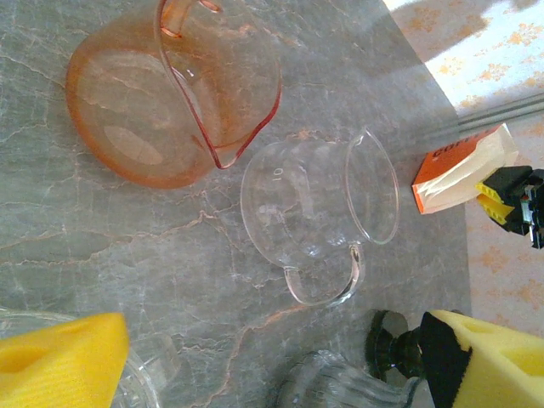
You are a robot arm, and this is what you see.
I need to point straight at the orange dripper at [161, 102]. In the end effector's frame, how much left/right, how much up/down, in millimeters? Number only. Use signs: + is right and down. -76, -36
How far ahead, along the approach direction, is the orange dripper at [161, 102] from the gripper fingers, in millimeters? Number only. 164
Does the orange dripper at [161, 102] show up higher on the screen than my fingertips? yes
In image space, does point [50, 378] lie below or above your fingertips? below
